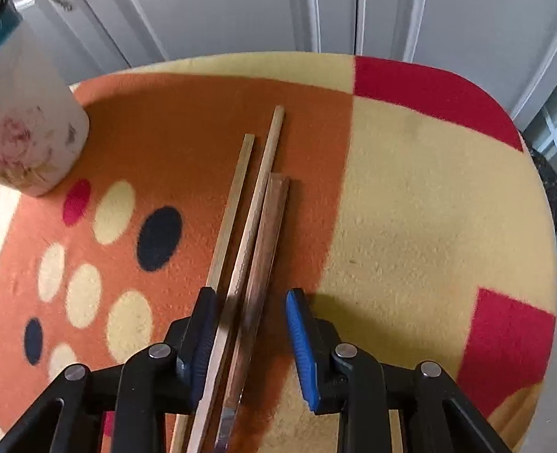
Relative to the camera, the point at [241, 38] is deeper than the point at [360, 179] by twenty-six centimetres.
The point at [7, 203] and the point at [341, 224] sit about twenty-nine centimetres from each other.
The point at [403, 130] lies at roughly fifteen centimetres from the camera.
